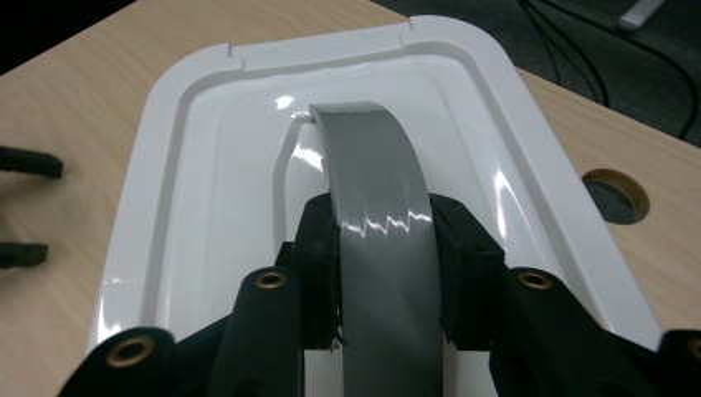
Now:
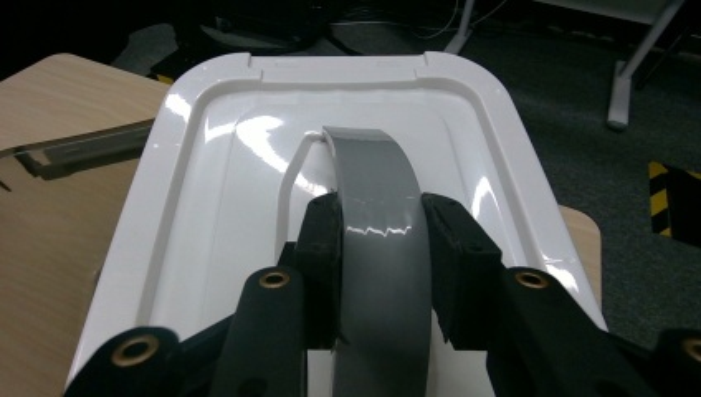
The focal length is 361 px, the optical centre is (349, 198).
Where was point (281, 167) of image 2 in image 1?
moved
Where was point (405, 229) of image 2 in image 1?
moved
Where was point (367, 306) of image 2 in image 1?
moved
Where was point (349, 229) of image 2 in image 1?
moved
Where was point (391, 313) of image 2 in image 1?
moved
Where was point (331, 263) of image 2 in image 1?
on the gripper
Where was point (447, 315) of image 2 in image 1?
on the gripper
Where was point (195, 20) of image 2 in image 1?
out of view
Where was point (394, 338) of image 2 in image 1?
moved
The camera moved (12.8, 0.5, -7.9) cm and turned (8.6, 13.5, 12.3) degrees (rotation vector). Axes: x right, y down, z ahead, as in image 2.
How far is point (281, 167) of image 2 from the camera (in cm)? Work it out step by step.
Match in image 1: it moved, so can't triangulate
Estimated depth ~ 20.8 cm
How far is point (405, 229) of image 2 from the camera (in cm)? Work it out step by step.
Match in image 1: it moved, so can't triangulate
Estimated depth ~ 9.2 cm
